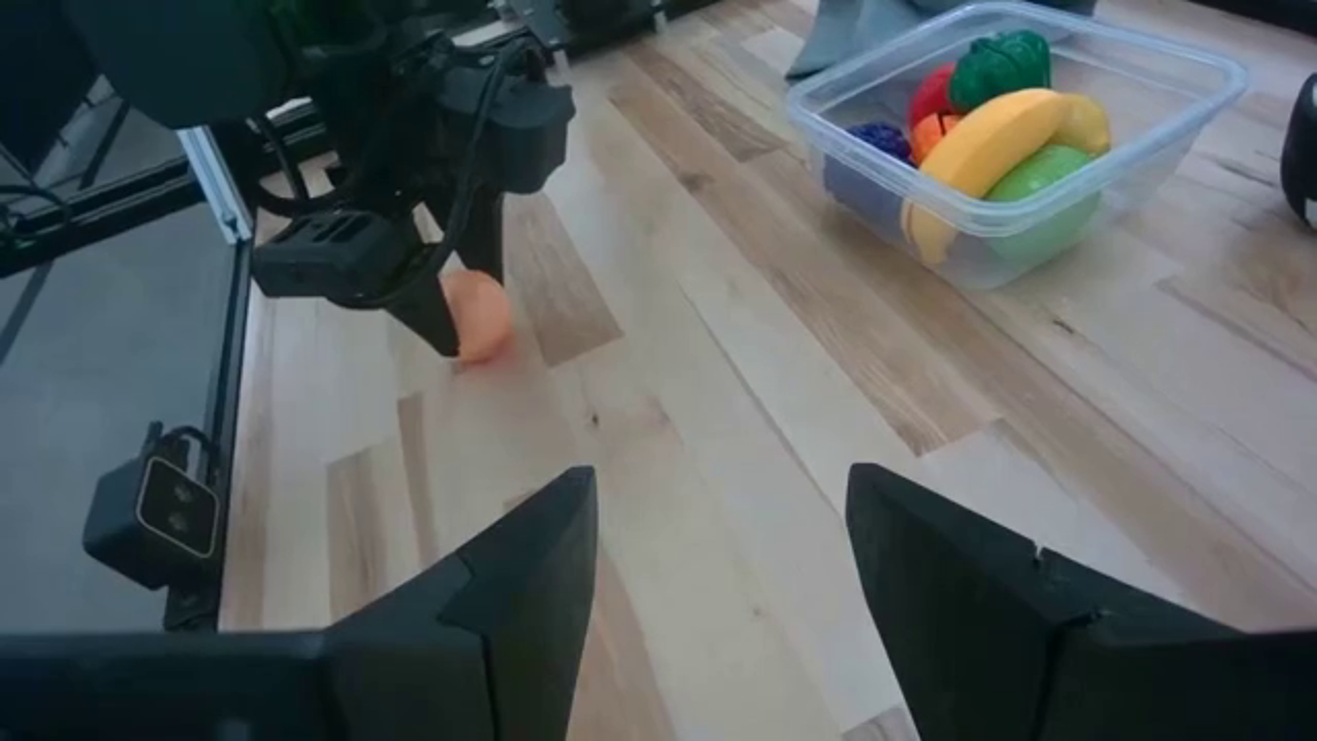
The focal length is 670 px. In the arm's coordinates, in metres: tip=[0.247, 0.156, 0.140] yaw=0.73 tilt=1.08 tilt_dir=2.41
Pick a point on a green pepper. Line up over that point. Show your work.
Green pepper: pixel (1003, 64)
Where the gripper would land: (780, 730)
Error right in the picture ≈ 0.149 m
Error up in the picture ≈ 0.284 m
Picture right, in the arm's axes = (cos(yaw), sin(yaw)) = (cos(0.73), sin(0.73)) = (0.745, 0.667)
Picture up, in the arm's axes = (-sin(yaw), cos(yaw)) = (-0.667, 0.745)
Move = error right * picture right + error up * picture up = 0.149 * (0.745, 0.667) + 0.284 * (-0.667, 0.745) = (-0.078, 0.311) m
Goal = tip + move = (0.247, 0.156) + (-0.078, 0.311) = (0.169, 0.467) m
Distance to move = sqrt((-0.078)^2 + 0.311^2) = 0.321 m
Already lined up (within 0.02 m)? 0.321 >= 0.02, so no
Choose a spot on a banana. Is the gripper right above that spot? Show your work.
Banana: pixel (1009, 126)
Where the gripper would land: (780, 730)
Error right in the picture ≈ 0.140 m
Error up in the picture ≈ 0.242 m
Picture right, in the arm's axes = (cos(yaw), sin(yaw)) = (cos(0.73), sin(0.73)) = (0.745, 0.667)
Picture up, in the arm's axes = (-sin(yaw), cos(yaw)) = (-0.667, 0.745)
Move = error right * picture right + error up * picture up = 0.140 * (0.745, 0.667) + 0.242 * (-0.667, 0.745) = (-0.057, 0.274) m
Goal = tip + move = (0.247, 0.156) + (-0.057, 0.274) = (0.190, 0.430) m
Distance to move = sqrt((-0.057)^2 + 0.274^2) = 0.280 m
Lined up (within 0.02 m)? 0.280 >= 0.02, so no
